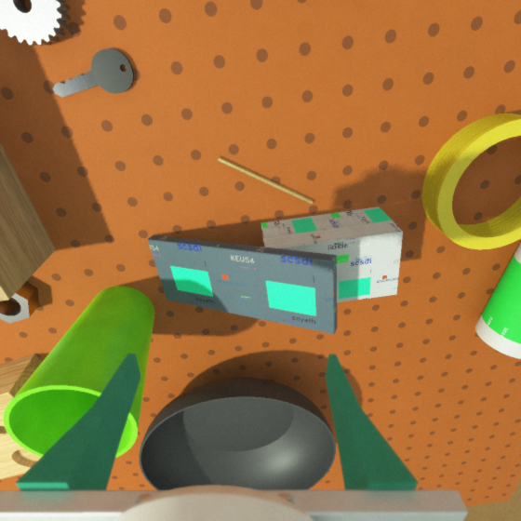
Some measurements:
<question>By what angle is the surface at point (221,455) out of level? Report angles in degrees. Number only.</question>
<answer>30</answer>
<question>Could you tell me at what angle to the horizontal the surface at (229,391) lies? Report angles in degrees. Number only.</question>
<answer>83</answer>
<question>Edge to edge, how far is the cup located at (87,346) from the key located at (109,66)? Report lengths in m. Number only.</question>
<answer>0.146</answer>
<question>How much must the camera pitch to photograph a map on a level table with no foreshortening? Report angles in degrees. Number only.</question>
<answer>30</answer>
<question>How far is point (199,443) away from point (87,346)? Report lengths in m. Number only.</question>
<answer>0.247</answer>
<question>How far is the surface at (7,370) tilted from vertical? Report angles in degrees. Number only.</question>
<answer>0</answer>
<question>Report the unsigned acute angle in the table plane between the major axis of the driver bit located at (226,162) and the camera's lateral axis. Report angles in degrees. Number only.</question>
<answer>26</answer>
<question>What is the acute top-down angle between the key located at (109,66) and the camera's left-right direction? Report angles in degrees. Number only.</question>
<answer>7</answer>
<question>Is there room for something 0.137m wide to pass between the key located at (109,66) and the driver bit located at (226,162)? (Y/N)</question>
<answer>N</answer>
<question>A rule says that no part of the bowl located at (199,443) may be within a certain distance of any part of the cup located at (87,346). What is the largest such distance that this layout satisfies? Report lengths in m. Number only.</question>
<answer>0.053</answer>
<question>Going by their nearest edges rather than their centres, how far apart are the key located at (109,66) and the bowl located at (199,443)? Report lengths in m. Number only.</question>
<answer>0.244</answer>
